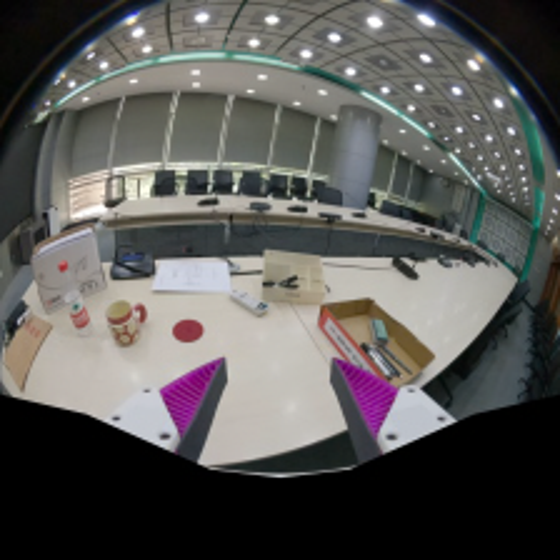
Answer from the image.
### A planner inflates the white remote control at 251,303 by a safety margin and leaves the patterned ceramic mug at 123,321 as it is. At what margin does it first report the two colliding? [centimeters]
About 28.5 cm

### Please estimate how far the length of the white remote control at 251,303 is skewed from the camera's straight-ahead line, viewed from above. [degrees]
About 62 deg

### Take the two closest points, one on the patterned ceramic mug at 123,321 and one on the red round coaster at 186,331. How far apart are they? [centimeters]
About 8.4 cm

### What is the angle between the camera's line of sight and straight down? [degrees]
About 61 deg

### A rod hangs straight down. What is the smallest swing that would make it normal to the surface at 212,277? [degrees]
About 1 deg

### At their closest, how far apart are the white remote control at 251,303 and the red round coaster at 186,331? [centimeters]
About 15.2 cm

